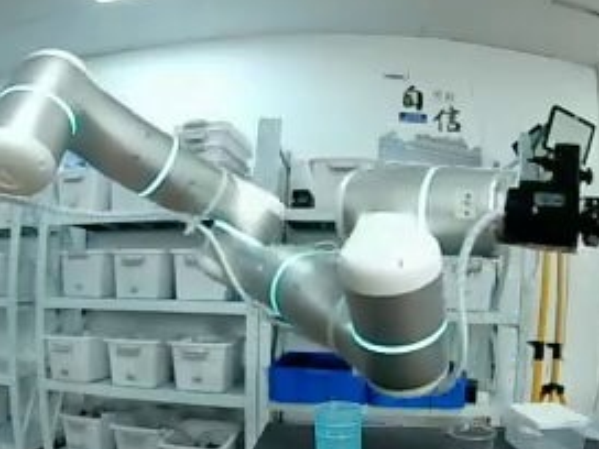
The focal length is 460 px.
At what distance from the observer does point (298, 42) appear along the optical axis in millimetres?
2777

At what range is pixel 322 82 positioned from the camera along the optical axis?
271.2cm

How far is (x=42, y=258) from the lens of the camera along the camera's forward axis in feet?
7.111

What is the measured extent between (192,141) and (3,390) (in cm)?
200.5

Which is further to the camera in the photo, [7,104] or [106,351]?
[106,351]

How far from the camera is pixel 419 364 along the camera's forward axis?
43.7 centimetres

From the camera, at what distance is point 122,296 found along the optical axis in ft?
7.053

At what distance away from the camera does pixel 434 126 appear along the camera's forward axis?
102.33 inches

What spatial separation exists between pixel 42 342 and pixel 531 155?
2.471 meters

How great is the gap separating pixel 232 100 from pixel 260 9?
0.581 metres

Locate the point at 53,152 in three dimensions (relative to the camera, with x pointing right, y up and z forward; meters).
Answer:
(-0.299, 0.101, 0.512)

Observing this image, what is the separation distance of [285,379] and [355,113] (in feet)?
5.139

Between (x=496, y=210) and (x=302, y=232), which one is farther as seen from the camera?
(x=302, y=232)

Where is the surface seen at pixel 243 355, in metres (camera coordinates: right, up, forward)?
(-0.285, -0.641, 2.234)

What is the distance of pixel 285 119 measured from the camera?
8.829 feet

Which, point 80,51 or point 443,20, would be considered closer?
point 443,20

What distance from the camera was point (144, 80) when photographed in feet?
9.345

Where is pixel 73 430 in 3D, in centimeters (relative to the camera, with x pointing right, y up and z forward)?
(-121.3, -99.8, 205.1)

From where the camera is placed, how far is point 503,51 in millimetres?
2649

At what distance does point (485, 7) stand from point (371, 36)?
0.738 metres

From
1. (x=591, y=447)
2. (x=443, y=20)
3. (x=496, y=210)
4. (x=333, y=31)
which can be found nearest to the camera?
(x=496, y=210)

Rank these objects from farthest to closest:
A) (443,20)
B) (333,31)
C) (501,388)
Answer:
(333,31) → (443,20) → (501,388)

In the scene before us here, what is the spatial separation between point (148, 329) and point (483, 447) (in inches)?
91.42
